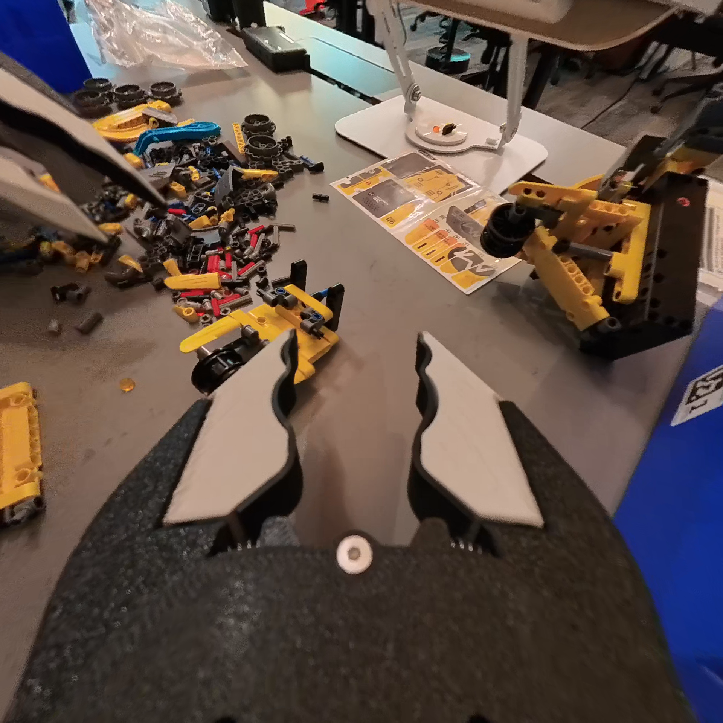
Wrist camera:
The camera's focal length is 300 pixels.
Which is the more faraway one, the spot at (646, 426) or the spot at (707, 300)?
The spot at (707, 300) is further away.
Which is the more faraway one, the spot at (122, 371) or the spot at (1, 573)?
The spot at (122, 371) is further away.
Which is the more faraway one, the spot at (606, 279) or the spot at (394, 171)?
The spot at (394, 171) is further away.
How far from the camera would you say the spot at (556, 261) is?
Approximately 0.197m.
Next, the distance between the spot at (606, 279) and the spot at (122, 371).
My estimate is 0.327m.
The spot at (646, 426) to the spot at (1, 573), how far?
Roughly 0.351m in a straight line.
